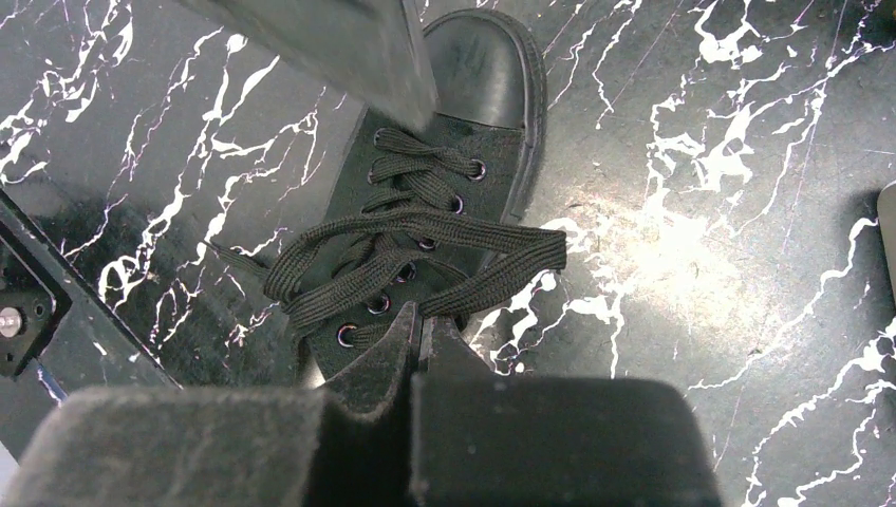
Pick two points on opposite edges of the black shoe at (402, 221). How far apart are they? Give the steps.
Actual size ~ 13.8 cm
Endpoints: (288, 315), (545, 106)
Apparent size = sqrt((545 - 288)**2 + (315 - 106)**2) = 331 px
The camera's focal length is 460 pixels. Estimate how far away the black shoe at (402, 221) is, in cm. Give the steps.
Depth = focal length * actual size / apparent size = 460 * 13.8 / 331 = 19.2 cm
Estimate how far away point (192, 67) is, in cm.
27.6
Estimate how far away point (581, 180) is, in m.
0.216
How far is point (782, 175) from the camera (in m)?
0.194
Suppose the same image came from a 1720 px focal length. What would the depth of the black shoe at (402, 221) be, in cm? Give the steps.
Depth = focal length * actual size / apparent size = 1720 * 13.8 / 331 = 71.7 cm
